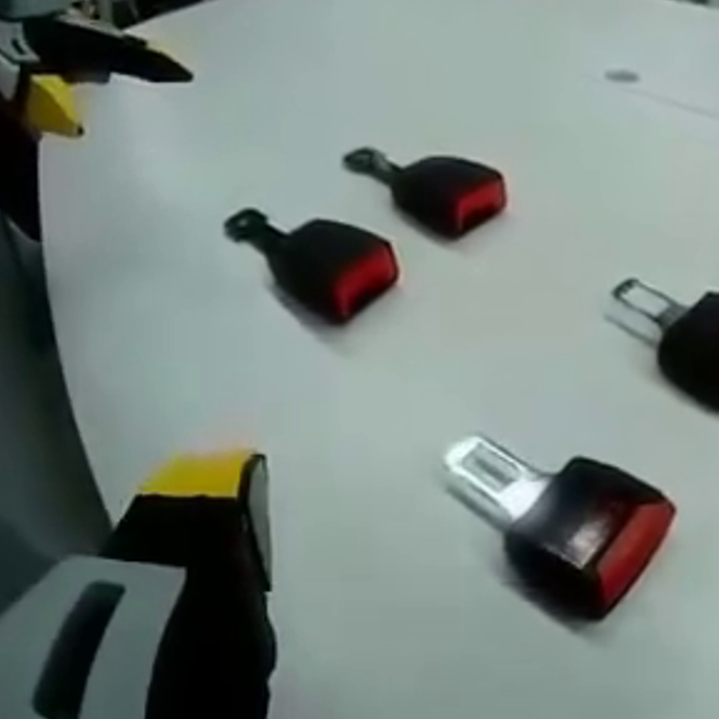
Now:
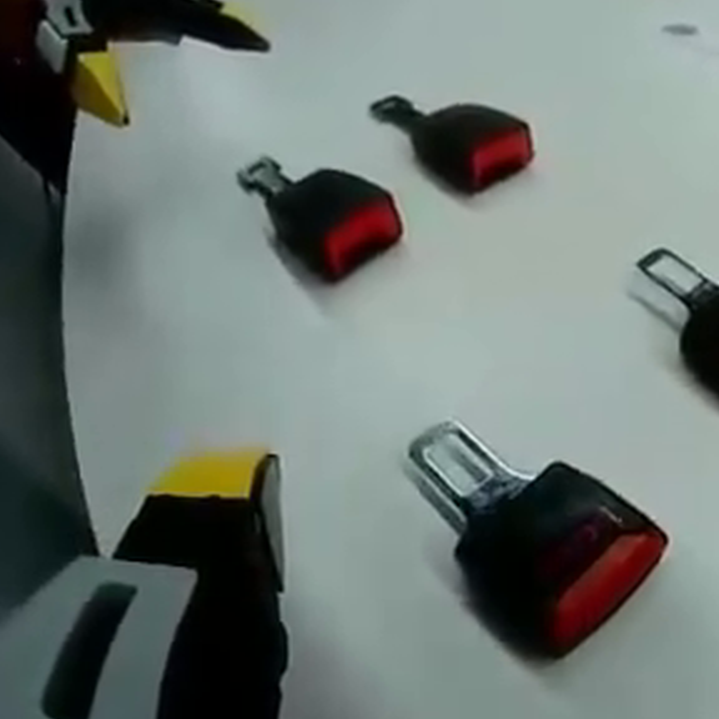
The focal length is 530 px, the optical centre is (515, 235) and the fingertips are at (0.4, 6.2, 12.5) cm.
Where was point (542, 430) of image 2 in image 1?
[552, 435]
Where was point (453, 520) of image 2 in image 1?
[488, 514]
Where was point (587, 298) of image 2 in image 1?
[570, 324]
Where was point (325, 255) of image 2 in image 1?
[334, 301]
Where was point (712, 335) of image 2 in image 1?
[684, 349]
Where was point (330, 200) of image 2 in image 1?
[331, 250]
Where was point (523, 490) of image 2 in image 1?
[550, 483]
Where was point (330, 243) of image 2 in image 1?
[339, 289]
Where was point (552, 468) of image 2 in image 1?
[574, 462]
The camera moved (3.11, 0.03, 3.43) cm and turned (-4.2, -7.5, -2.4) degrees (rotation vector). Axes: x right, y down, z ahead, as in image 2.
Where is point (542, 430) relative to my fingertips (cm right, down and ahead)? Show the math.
In image 1: (552, 435)
Lens distortion: small
Corrected for the turn = (552, 435) rotated by (4.2, 7.5, 2.4) degrees = (613, 397)
Disparity in x = 613 - 542 = 71 px
Pixels from centre = 613 - 515 = 98 px
Depth = (focal length × move right - pixels from centre × move ahead) / disparity = (530 × 3.11 - 98 × 3.43) / 71 = (1648.3 - 336.14) / 71 = 1312.16 / 71 = 18.5 cm
Right of the camera ≈ 1.0 cm
Down from the camera ≈ 7.2 cm
From the fingertips = (right, down, depth) - fingertips = (1.0, 7.2, 18.5) - (0.4, 6.2, 12.5) = (0.6, 1.0, 6.0) cm
Between the fingers? no
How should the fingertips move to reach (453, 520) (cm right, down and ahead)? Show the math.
In image 1: (488, 514)
Lens distortion: noticeable, but triangulation still works here
Corrected for the turn = (488, 514) rotated by (4.2, 7.5, 2.4) degrees = (547, 466)
Disparity in x = 547 - 453 = 94 px
Pixels from centre = 547 - 515 = 32 px
Depth = (focal length × move right - pixels from centre × move ahead) / disparity = (530 × 3.11 - 32 × 3.43) / 94 = (1648.3 - 109.76) / 94 = 1538.54 / 94 = 16.4 cm
Right of the camera ≈ -2.2 cm
Down from the camera ≈ 9.9 cm
From the fingertips = (right, down, depth) - fingertips = (-2.2, 9.9, 16.4) - (0.4, 6.2, 12.5) = (-2.6, 3.7, 3.9) cm
Between the fingers? no
